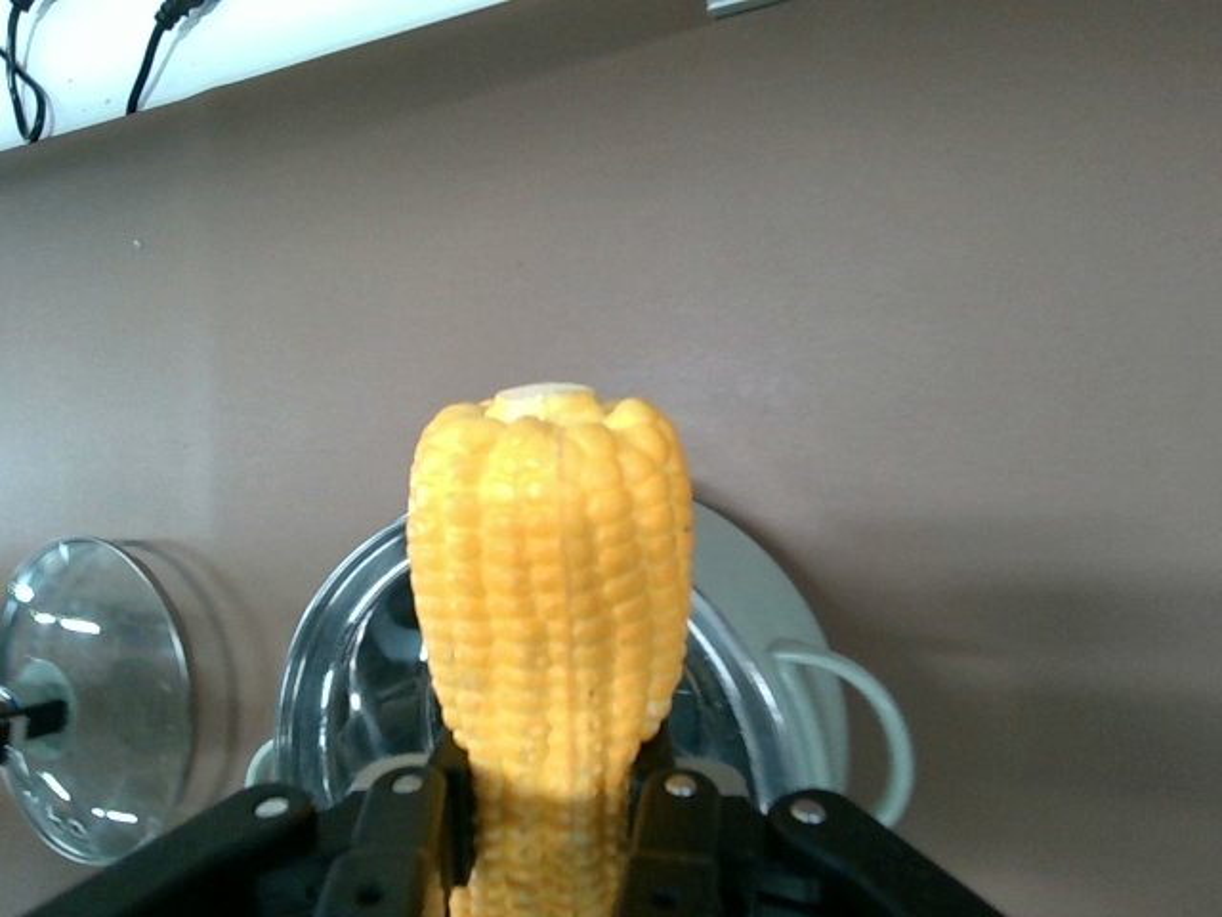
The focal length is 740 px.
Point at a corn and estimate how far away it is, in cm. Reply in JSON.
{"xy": [548, 495], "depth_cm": 11.0}
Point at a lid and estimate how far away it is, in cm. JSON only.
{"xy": [90, 640], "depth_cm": 57.3}
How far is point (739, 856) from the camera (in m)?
0.106
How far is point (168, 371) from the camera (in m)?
0.556
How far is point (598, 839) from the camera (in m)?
0.124
